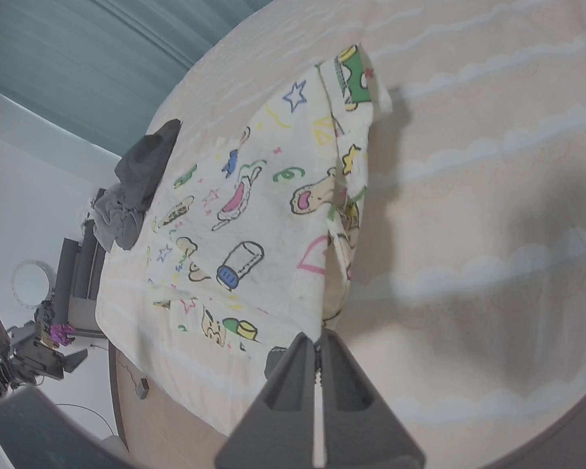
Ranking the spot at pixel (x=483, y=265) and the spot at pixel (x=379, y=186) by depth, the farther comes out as the spot at pixel (x=379, y=186).
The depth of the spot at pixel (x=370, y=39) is 17.5 cm.
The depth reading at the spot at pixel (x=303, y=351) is 7.4 cm.
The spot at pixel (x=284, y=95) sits 14.3 cm from the camera.
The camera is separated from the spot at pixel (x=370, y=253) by 13.1 cm.
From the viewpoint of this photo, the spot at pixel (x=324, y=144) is 12.5 cm away.
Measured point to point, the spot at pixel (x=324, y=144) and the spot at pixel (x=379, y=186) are 5.0 cm apart.
